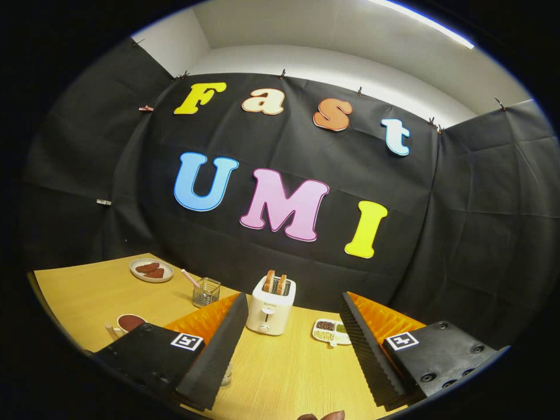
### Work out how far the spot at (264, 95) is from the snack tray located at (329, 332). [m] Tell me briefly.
I get 1.263 meters.

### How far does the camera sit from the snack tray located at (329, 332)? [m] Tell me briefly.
About 0.491 meters.

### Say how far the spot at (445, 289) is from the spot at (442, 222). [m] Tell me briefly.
approx 0.386 meters

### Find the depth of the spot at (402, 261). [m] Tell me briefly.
0.764 meters.

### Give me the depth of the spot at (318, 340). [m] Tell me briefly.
The spot at (318, 340) sits about 0.444 meters away.

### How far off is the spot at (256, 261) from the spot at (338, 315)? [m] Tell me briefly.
About 0.443 meters apart.

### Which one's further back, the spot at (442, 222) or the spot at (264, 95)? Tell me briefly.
The spot at (264, 95) is deeper.

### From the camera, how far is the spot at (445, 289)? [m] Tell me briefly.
The depth is 0.566 meters.

